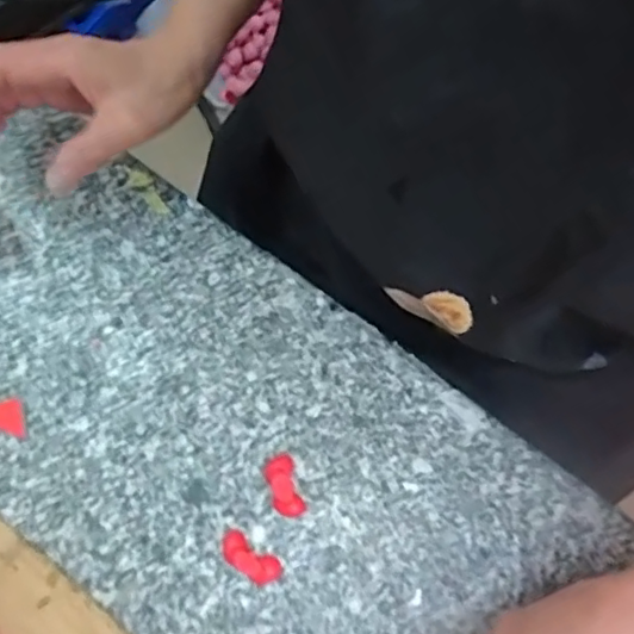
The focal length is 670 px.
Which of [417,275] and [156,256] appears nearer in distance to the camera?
[417,275]

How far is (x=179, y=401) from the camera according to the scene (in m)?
0.379

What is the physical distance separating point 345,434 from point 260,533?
70 mm

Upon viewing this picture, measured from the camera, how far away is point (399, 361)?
39.1 cm

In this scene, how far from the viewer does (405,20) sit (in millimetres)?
252

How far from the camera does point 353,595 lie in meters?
0.361

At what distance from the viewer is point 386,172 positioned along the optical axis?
289 millimetres

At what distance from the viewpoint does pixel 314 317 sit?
0.394 metres

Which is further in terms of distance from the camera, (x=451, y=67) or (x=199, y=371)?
(x=199, y=371)

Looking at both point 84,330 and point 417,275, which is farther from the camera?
point 84,330

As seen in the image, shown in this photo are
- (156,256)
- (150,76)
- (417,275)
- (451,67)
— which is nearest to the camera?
(451,67)

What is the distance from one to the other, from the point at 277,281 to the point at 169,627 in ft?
0.638

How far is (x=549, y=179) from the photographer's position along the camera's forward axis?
10.24 inches

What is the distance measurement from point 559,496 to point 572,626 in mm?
76

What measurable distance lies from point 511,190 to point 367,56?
7.8 cm

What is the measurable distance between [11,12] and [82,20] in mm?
138

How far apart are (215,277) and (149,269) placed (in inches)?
1.57

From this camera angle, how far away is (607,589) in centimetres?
32.7

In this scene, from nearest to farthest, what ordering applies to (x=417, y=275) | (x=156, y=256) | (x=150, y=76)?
1. (x=417, y=275)
2. (x=150, y=76)
3. (x=156, y=256)

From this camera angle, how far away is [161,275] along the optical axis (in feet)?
1.294

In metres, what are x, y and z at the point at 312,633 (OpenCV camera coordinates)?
(-0.004, 0.161, 0.355)

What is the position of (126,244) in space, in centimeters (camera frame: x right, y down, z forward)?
(-11.6, -4.4, 39.8)

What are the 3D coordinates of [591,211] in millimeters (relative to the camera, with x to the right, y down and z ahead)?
(99, -39, 256)
